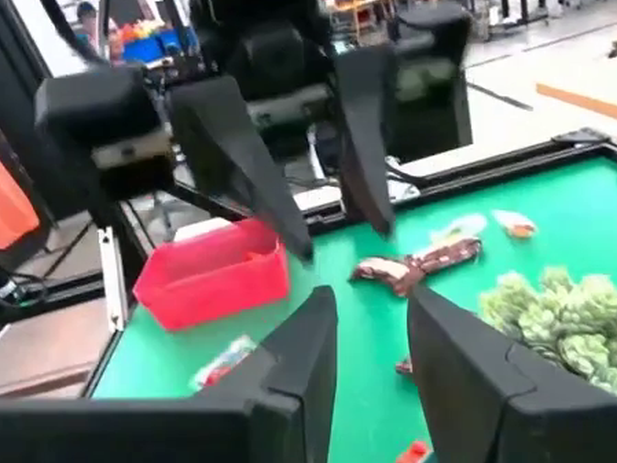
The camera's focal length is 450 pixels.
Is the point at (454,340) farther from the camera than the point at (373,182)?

No

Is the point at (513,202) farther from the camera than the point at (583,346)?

Yes

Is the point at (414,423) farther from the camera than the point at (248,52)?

Yes

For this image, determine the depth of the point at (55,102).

The camera is 16.8 centimeters from the point at (55,102).

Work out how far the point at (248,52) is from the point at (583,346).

About 20.4 centimeters, straight-line.

